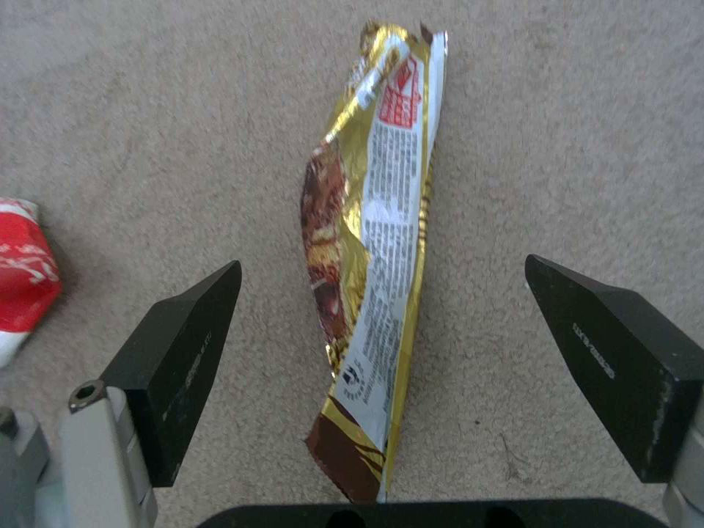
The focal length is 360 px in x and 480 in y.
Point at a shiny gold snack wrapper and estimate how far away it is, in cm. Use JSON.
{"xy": [367, 250], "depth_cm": 19.0}
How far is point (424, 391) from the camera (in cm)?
18.6
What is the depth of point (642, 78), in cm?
21.7
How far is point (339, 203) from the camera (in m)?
0.19
